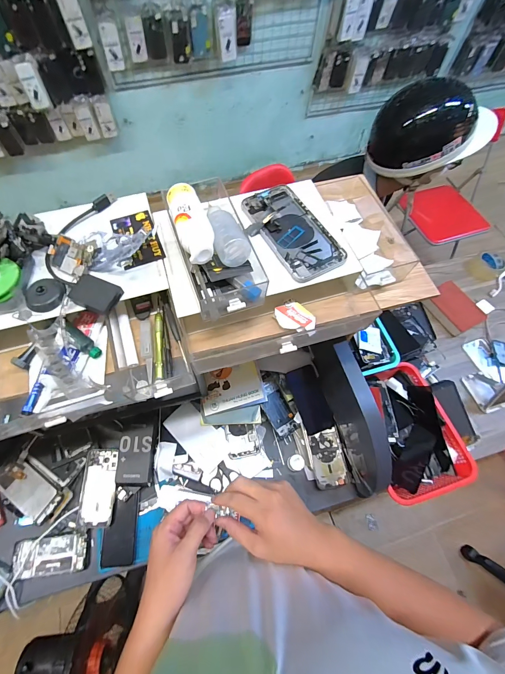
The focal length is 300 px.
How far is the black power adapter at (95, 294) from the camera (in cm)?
33.3
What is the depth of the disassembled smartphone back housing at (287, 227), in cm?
37.2
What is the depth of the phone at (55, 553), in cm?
63.1
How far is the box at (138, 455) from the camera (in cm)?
69.0
